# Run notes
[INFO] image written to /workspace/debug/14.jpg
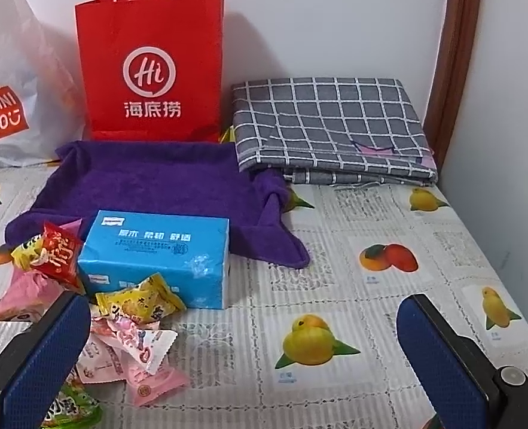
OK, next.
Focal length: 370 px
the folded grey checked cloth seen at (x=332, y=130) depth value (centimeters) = 62.1
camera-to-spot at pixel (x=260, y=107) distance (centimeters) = 63.2
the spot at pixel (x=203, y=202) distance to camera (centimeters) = 52.0
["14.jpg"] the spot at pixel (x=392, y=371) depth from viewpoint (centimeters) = 33.1
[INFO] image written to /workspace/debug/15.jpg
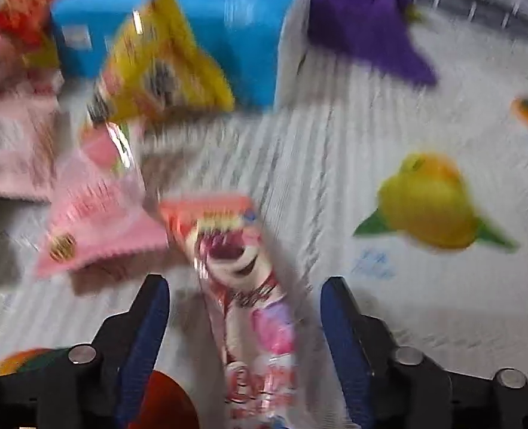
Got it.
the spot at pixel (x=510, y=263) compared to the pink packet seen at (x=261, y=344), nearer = pink packet seen at (x=261, y=344)
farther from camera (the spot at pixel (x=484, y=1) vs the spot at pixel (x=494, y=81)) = spot at pixel (x=484, y=1)
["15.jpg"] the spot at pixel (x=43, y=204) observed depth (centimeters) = 15.4
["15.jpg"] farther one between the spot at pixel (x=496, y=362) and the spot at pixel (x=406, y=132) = spot at pixel (x=406, y=132)
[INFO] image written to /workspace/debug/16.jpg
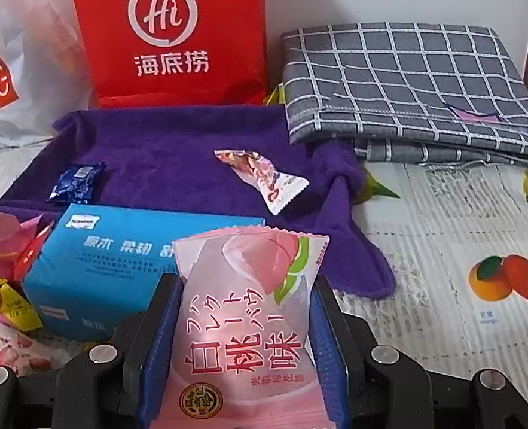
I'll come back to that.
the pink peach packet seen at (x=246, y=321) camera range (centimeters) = 9.9
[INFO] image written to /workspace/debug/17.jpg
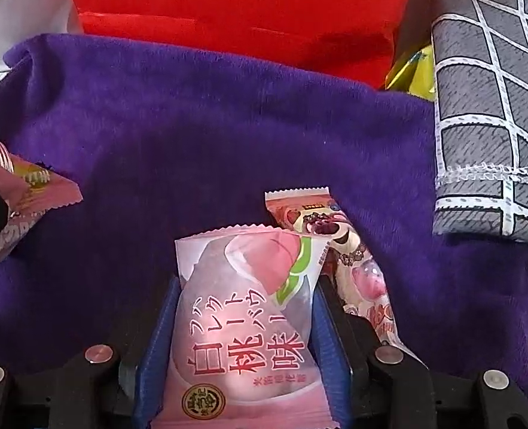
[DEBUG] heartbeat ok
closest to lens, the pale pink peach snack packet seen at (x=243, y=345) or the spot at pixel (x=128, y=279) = pale pink peach snack packet seen at (x=243, y=345)
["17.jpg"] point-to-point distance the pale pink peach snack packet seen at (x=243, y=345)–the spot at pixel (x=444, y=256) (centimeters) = 12.0
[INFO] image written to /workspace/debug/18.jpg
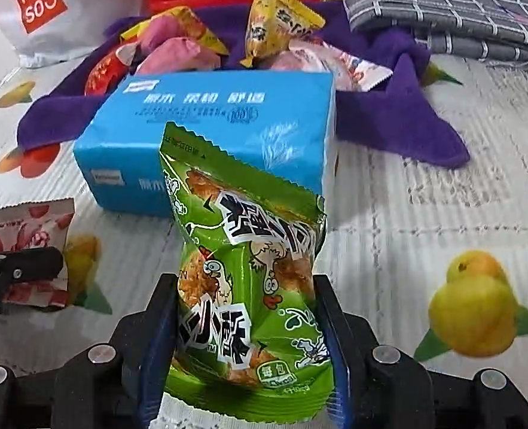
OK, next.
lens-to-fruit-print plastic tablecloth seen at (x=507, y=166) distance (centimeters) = 22.6
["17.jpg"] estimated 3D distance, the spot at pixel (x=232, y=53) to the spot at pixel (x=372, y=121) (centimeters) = 9.7
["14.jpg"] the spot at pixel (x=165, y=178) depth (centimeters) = 55.9
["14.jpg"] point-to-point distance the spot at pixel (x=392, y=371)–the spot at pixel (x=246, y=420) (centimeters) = 15.0
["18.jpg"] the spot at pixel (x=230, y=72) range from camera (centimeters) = 23.1
